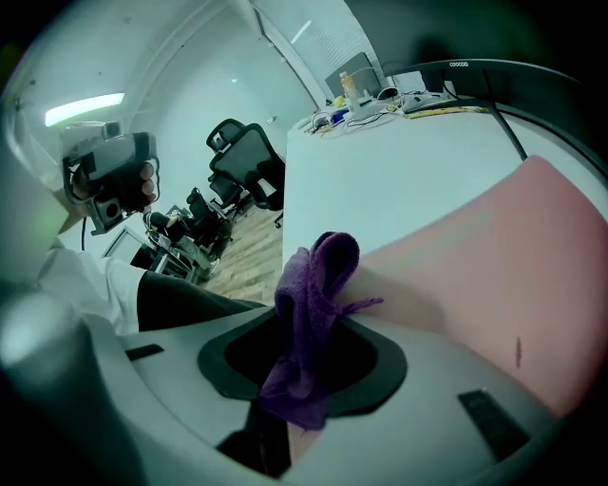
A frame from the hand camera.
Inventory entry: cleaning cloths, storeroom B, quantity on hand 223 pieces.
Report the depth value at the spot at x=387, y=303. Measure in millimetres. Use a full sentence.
Judging by eye, the spot at x=387, y=303 is 98 mm from the camera.

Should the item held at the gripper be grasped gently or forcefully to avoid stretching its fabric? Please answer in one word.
Gently

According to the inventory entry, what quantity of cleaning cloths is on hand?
The quantity on hand is 223 pieces.

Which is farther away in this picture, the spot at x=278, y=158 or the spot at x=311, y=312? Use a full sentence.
Of the spot at x=278, y=158 and the spot at x=311, y=312, the one sitting further away is the spot at x=278, y=158.

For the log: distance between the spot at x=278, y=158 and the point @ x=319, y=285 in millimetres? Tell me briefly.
The spot at x=278, y=158 and the point @ x=319, y=285 are 1134 mm apart.

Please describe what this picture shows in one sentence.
The picture shows a fisheye view of an office in which a purple cloth is held by a gripper near a white desk, with black office chairs and a person holding a device in the background.

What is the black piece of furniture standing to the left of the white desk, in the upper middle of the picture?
It is an office chair.

